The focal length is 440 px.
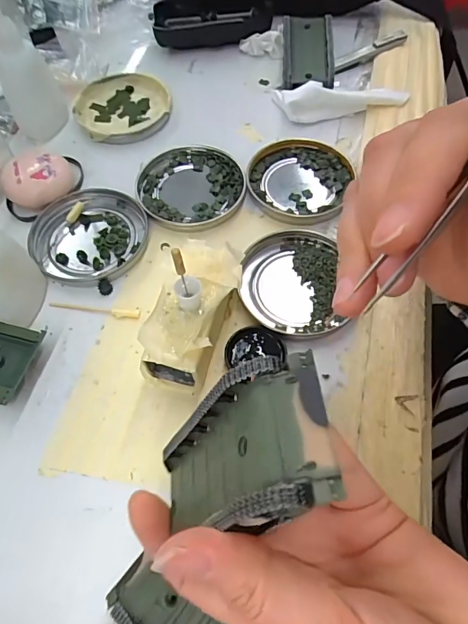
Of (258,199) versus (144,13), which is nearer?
(258,199)

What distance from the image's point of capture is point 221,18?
0.432m

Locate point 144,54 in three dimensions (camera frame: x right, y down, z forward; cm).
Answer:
(-8.5, -24.4, 41.6)

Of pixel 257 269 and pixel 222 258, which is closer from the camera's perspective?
pixel 222 258

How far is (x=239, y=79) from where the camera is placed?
15.97 inches

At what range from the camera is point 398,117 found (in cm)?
36.2

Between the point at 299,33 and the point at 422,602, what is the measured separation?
436 millimetres

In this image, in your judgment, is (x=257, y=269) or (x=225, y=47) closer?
(x=257, y=269)

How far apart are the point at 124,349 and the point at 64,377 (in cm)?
3.8

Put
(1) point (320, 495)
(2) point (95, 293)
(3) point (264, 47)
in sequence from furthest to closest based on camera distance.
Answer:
(3) point (264, 47), (2) point (95, 293), (1) point (320, 495)

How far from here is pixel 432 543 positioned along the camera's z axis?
0.152m

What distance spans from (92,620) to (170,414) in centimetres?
9.9

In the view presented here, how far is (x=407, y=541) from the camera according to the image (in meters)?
0.151

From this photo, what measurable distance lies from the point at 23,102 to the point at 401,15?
368 millimetres

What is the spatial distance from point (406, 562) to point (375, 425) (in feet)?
0.322

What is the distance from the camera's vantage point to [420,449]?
9.23 inches

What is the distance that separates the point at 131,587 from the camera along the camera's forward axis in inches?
7.84

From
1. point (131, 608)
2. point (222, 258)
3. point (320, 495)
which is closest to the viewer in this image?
point (320, 495)

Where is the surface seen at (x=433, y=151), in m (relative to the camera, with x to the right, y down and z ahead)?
(0.056, -0.045, 0.122)

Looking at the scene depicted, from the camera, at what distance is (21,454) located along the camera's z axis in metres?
0.237

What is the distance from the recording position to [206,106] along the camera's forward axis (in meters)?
0.422

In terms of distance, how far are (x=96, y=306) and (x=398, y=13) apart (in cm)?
41.7

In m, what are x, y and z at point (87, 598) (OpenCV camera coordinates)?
(-0.069, 0.134, 0.206)
